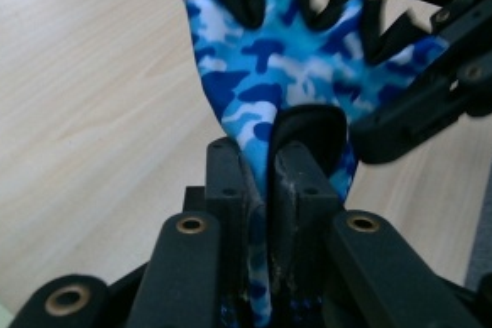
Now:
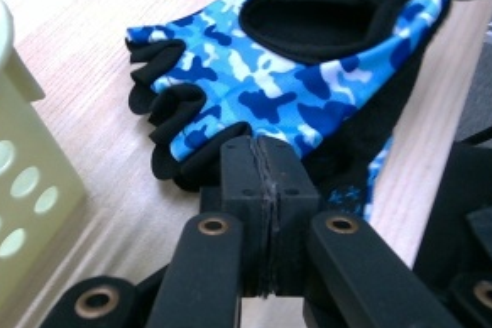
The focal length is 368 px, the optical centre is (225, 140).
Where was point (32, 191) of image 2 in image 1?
out of view
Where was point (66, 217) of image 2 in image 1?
out of view
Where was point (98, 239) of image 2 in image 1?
out of view
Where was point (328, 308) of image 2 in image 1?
on the gripper
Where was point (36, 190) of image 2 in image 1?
out of view
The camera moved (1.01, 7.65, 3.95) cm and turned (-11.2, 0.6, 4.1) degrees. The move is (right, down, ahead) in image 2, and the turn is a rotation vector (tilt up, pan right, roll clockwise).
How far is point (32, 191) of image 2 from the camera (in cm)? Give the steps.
Same point in image 1: out of view, so can't triangulate
Depth ~ 10.2 cm
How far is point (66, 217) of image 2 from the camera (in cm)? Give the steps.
Same point in image 1: out of view, so can't triangulate
Depth ~ 13.2 cm
